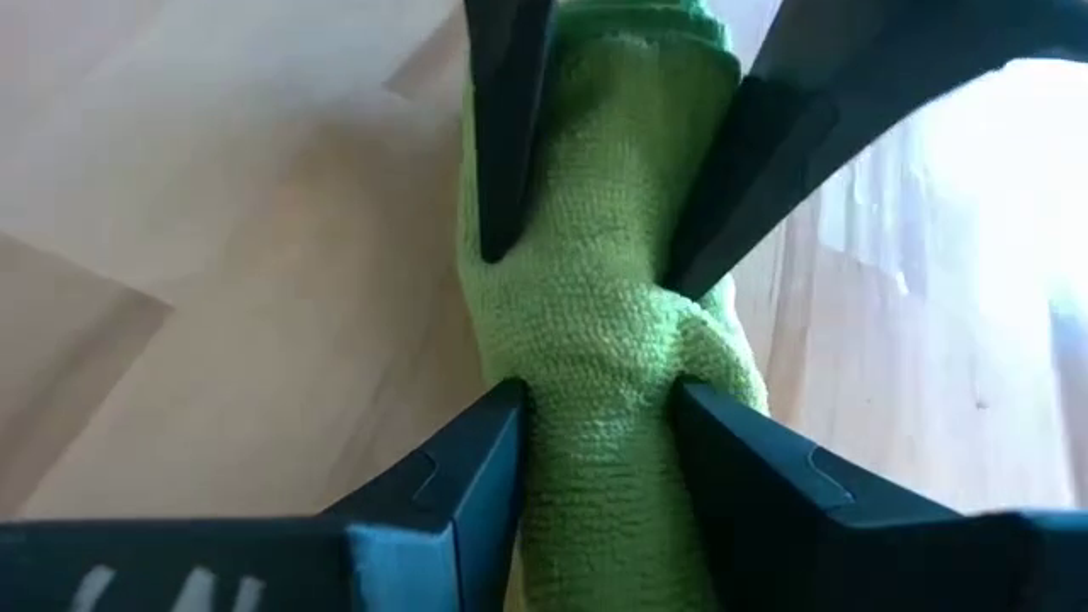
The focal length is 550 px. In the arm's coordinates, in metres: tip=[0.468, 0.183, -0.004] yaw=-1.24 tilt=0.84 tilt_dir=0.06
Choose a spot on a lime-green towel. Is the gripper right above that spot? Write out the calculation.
Lime-green towel: at (583, 330)
Where the gripper would land: (601, 401)
Offset right in the image ≈ -0.009 m
Offset up in the image ≈ 0.008 m
Image right, in the arm's axes = (cos(yaw), sin(yaw)) = (cos(-1.24), sin(-1.24)) = (0.325, -0.946)
Image up, in the arm's axes = (-sin(yaw), cos(yaw)) = (0.946, 0.325)
Move = offset right · image right + offset up · image up = -0.009 · (0.325, -0.946) + 0.008 · (0.946, 0.325) = (0.005, 0.011) m
New position = tip + move = (0.468, 0.183) + (0.005, 0.011) = (0.473, 0.194) m
Distance to move = √(0.005² + 0.011²) = 0.012 m
Lined up (within 0.02 m)? 0.012 < 0.02, so yes
